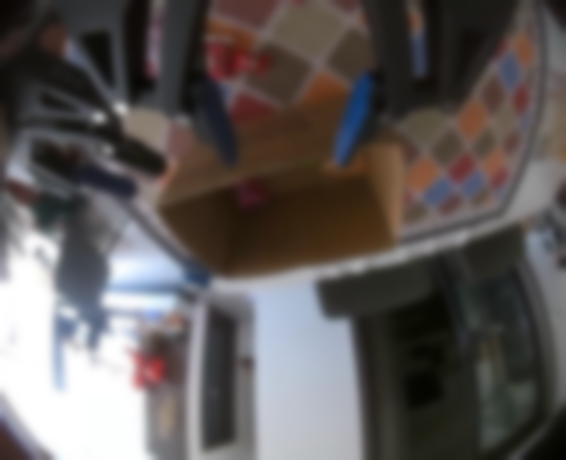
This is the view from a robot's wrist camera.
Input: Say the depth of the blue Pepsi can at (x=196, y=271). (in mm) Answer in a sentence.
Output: The distance between the lens and the blue Pepsi can at (x=196, y=271) is 410 mm.
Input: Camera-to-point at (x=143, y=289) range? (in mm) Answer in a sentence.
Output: Seen from the camera, the point at (x=143, y=289) lies at a depth of 2457 mm.
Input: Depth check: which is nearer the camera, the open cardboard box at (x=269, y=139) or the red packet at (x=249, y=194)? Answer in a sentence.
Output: The nearer to the camera, of the open cardboard box at (x=269, y=139) and the red packet at (x=249, y=194), is the open cardboard box.
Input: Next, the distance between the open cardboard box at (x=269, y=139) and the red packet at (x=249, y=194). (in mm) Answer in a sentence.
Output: Between the open cardboard box at (x=269, y=139) and the red packet at (x=249, y=194), the distance is 131 mm.
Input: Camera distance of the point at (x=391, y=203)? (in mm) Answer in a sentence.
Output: Measured from the camera, the point at (x=391, y=203) is 218 mm away.
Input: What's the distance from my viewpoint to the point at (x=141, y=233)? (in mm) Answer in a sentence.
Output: In this image, the depth of the point at (x=141, y=233) is roughly 1588 mm.
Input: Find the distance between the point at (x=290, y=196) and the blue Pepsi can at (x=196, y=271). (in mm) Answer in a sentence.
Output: The real-world distance between the point at (x=290, y=196) and the blue Pepsi can at (x=196, y=271) is approximately 234 mm.
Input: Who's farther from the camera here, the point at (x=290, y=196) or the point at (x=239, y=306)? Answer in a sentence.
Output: Between the point at (x=290, y=196) and the point at (x=239, y=306), the one lying at greater depth is the point at (x=239, y=306).
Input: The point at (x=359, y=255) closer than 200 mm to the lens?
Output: no
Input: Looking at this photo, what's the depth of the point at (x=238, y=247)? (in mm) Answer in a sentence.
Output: The point at (x=238, y=247) lies at roughly 314 mm from the camera.
